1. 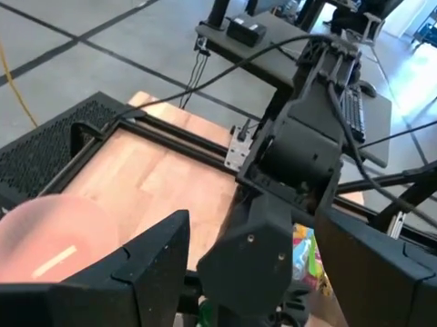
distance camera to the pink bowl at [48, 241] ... 0.5m
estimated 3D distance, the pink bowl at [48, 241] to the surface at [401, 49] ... 6.0m
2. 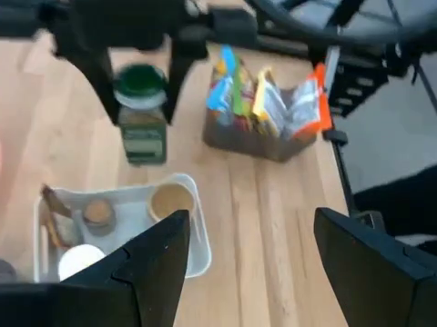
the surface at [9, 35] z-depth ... 0.2m
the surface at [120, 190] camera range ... 0.4m
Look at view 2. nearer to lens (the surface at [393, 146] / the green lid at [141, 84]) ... the green lid at [141, 84]
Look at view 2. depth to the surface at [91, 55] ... 0.2m
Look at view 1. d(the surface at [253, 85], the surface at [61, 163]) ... 2.4m
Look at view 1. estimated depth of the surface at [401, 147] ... 3.1m
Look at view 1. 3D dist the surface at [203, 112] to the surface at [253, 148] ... 2.2m
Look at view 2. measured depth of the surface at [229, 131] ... 0.5m
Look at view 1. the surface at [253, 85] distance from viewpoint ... 3.0m
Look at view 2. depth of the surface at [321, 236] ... 0.1m
